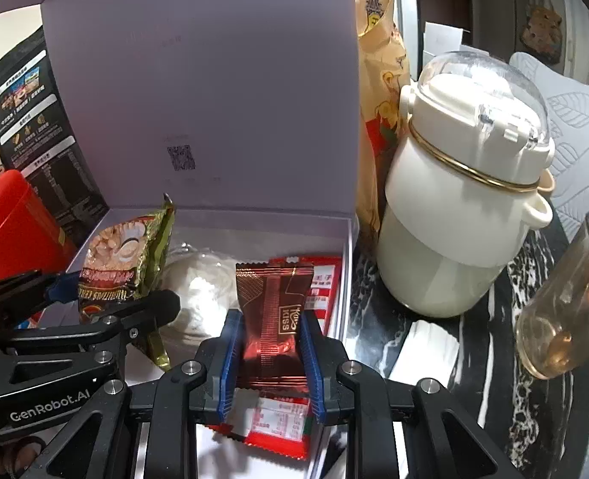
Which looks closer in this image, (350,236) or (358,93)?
(358,93)

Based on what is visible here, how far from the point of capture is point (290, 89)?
0.117m

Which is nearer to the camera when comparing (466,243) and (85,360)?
(85,360)

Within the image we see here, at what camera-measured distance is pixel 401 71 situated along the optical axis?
0.114 meters

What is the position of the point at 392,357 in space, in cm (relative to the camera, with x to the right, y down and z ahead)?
(6.8, 7.8, 15.7)

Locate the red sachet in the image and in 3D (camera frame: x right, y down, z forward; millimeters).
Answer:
[281, 426], at (-4, 94, 109)

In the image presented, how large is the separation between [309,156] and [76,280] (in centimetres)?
16.8

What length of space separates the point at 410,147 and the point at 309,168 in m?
0.059

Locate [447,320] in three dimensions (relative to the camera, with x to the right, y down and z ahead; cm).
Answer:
(11.8, 6.0, 16.9)

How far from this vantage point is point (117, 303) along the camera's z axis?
0.363 feet

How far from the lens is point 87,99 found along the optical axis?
12.8 centimetres

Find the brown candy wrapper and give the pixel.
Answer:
(275,311)

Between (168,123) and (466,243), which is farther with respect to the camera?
(168,123)

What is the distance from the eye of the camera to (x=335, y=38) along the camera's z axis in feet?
0.311

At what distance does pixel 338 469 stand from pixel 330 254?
144 mm

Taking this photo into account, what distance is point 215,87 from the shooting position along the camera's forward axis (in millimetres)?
121

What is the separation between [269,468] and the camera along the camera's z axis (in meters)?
0.112

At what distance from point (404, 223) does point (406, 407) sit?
0.320 feet

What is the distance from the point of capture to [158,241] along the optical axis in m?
0.133
